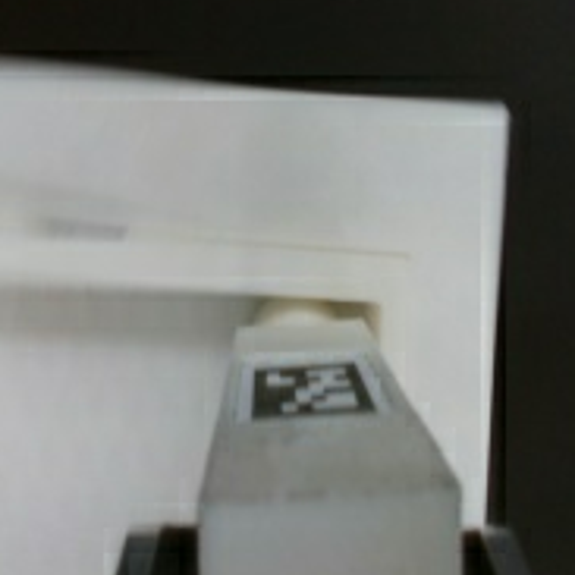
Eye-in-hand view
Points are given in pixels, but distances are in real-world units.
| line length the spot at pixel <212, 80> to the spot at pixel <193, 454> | 64 mm |
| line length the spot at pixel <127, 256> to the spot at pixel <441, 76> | 89 mm |
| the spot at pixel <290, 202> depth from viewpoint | 118 mm |
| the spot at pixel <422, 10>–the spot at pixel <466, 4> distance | 12 mm |
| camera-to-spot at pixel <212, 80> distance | 143 mm |
